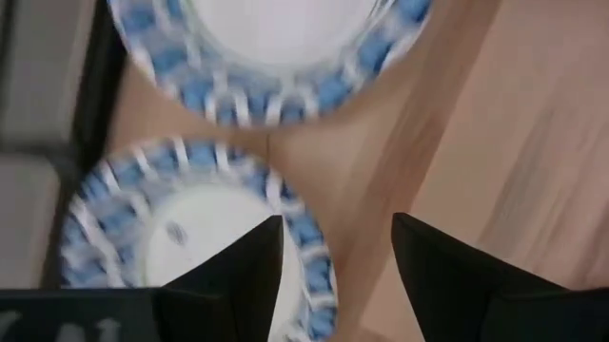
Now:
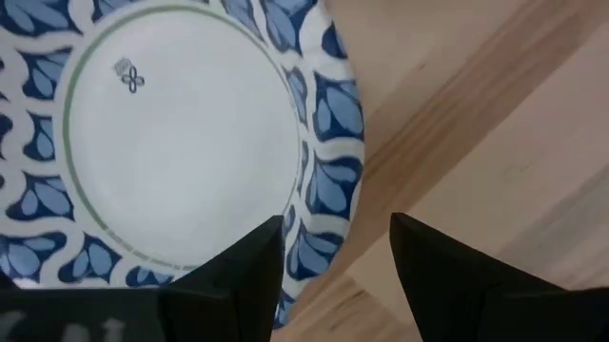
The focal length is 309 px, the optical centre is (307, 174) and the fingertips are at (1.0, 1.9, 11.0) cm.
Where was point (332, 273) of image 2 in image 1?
[351, 327]
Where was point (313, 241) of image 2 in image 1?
[316, 313]
